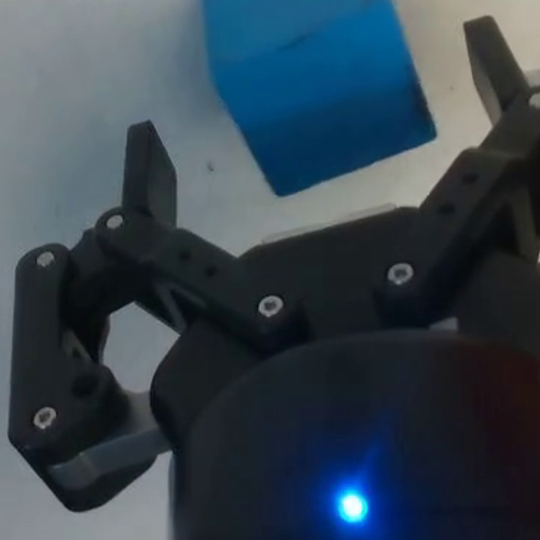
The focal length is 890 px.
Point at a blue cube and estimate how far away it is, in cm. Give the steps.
Location: (315, 56)
Edges: (220, 96), (401, 24)
Size in the image = √((401 - 220)² + (96 - 24)²) = 195 px
Actual size ≈ 4.8 cm
Distance from the camera = focal length · actual size / size in the image = 890 · 4.8 / 195 = 21.9 cm
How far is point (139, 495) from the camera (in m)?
0.453
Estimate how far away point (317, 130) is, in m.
0.241
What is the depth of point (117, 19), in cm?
27.6
